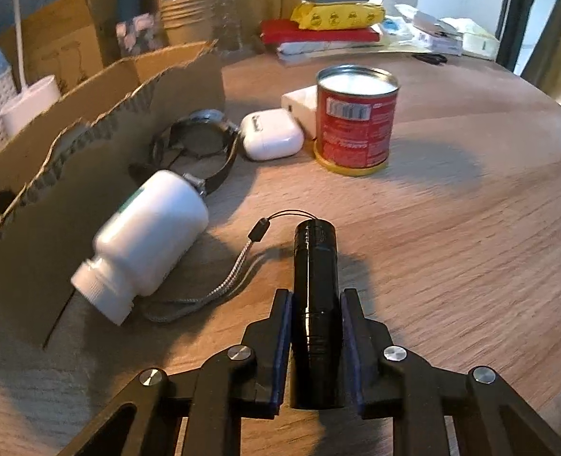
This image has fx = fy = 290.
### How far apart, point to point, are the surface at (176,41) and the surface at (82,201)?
Approximately 11.2 inches

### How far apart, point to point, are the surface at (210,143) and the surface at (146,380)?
Approximately 7.0 inches

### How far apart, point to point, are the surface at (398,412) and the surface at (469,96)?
Approximately 14.2 inches

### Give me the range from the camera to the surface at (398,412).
Approximately 2.4 inches

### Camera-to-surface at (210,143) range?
Approximately 8.3 inches

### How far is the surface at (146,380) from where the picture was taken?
Approximately 2.7 inches

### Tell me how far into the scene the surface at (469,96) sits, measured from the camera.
Approximately 11.0 inches

